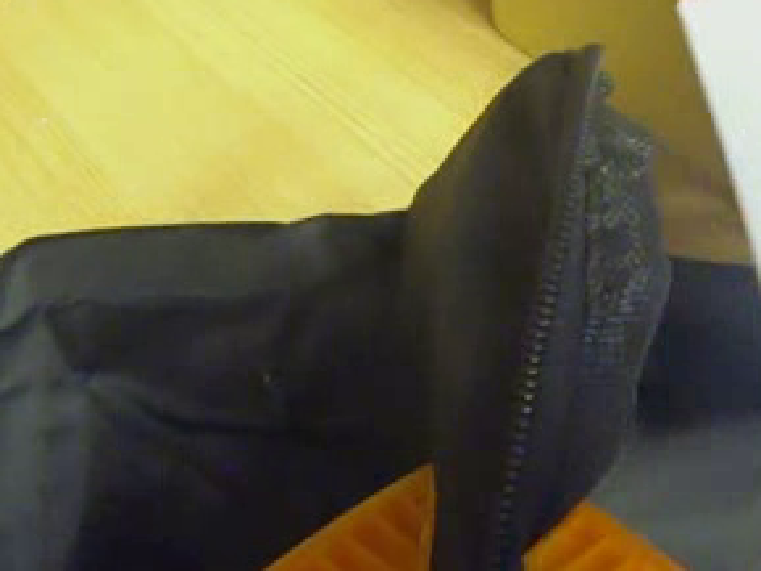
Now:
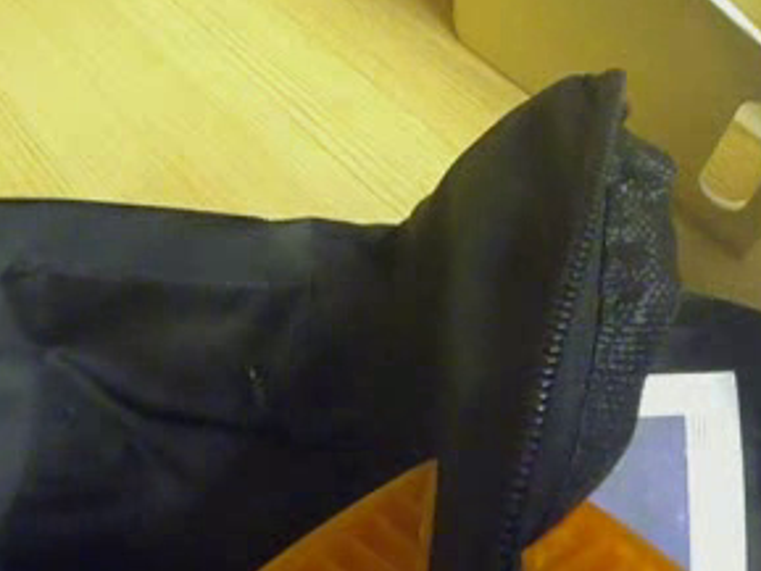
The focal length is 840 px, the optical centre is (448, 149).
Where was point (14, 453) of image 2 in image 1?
[97, 472]
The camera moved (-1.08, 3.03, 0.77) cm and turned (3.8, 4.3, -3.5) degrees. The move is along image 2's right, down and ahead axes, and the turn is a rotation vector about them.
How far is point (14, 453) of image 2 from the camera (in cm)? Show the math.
Same point in image 1: (97, 472)
Lens distortion: too large to triangulate
Depth ≈ 28.6 cm
